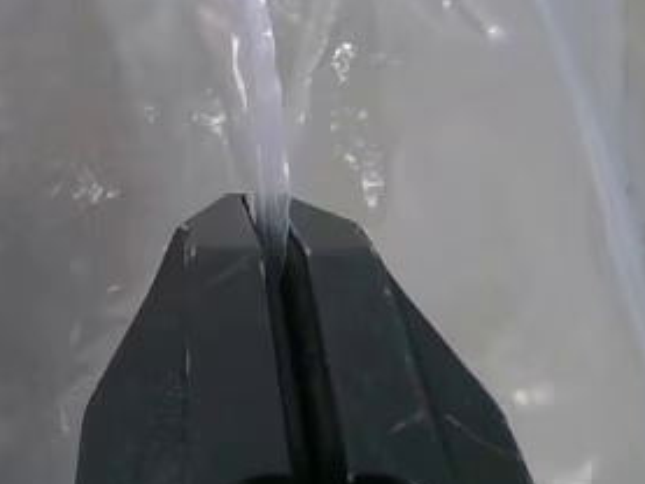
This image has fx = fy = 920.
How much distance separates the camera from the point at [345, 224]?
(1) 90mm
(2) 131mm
(1) 90mm
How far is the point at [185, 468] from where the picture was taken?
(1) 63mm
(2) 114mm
(1) 63mm
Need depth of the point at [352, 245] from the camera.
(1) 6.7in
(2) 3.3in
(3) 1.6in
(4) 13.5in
(2) 3.3in
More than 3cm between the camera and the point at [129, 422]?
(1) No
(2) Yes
(2) Yes
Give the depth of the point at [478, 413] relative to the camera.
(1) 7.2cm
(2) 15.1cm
(1) 7.2cm
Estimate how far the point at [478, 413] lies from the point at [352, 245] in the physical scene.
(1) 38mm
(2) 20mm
(2) 20mm
